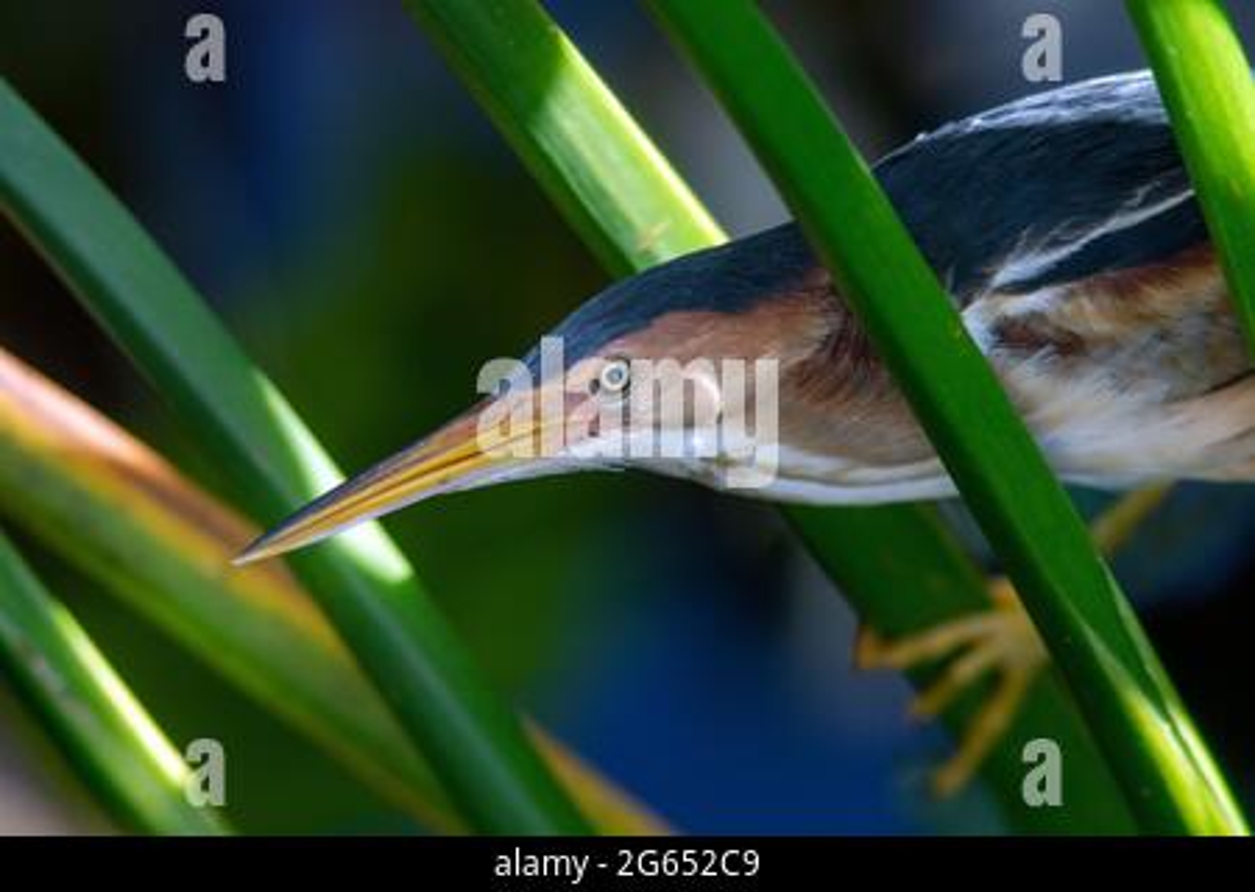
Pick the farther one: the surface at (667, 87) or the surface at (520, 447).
My answer is the surface at (667, 87).
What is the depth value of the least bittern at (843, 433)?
About 0.464 m.
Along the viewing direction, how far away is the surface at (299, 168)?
I'd say 0.654 m.
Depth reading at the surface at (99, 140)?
Close to 0.635 m.
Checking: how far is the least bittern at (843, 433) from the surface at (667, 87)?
Around 0.205 m, point to point.
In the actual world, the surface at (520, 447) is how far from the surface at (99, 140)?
The distance is about 0.228 m.
